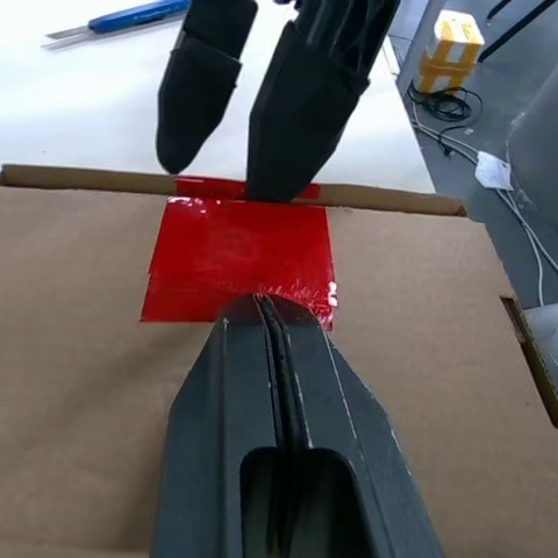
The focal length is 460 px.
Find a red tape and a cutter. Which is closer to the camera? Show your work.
Red tape: at (238, 249), depth ≈ 11.6 cm
Cutter: at (121, 18), depth ≈ 30.8 cm
Comparison: 11.6 < 30.8
Answer: red tape
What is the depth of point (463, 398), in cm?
9.6
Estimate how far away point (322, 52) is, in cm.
10.3
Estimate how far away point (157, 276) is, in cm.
11.0
